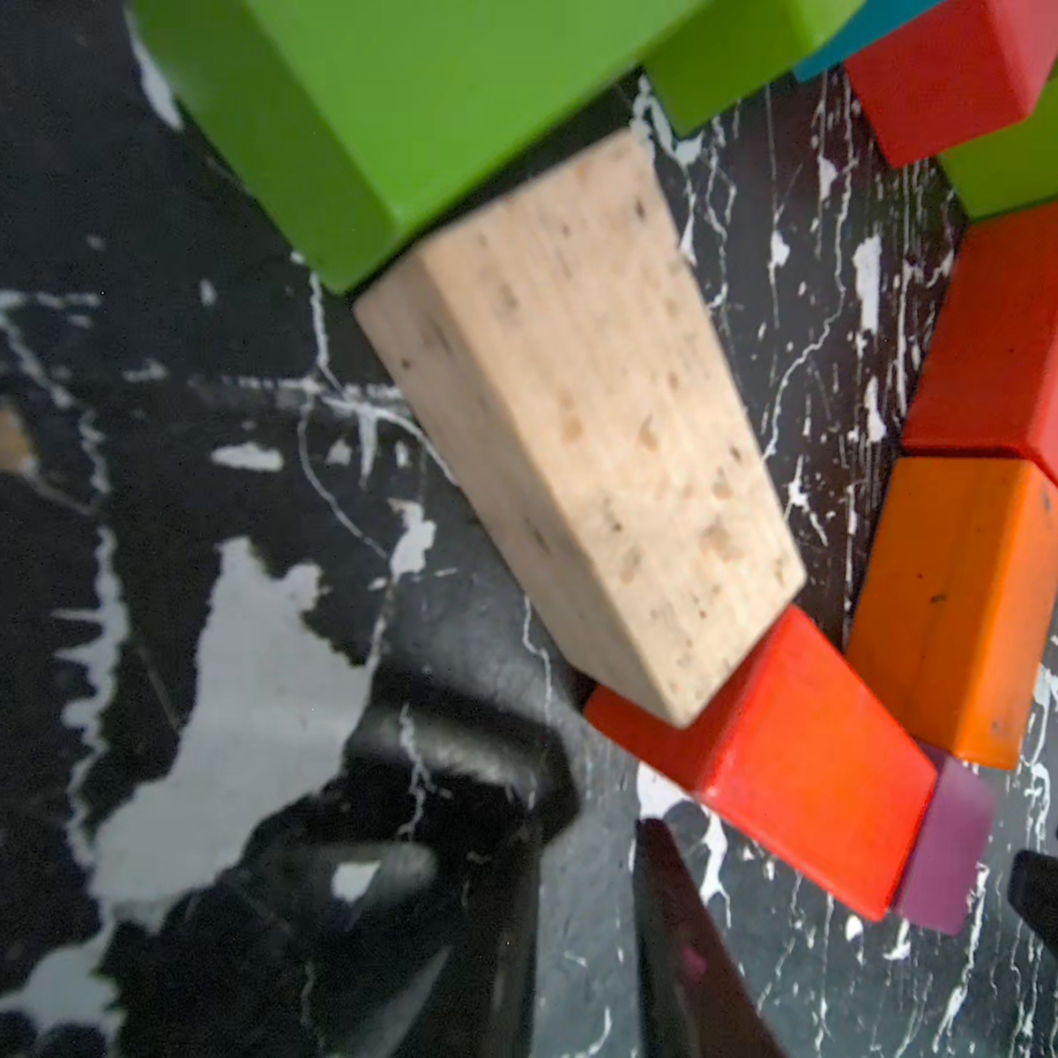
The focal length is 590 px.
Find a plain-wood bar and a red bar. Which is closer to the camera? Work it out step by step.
Plain-wood bar: pixel (579, 420), depth ~ 6.2 cm
Red bar: pixel (795, 760), depth ~ 8.6 cm
Comparison: 6.2 < 8.6
Closer to the camera: plain-wood bar
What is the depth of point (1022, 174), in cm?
13.6
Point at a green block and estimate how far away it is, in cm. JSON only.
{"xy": [420, 99], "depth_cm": 4.9}
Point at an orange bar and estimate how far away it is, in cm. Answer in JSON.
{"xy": [954, 606], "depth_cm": 12.3}
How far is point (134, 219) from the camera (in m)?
0.06
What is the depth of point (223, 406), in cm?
6.9
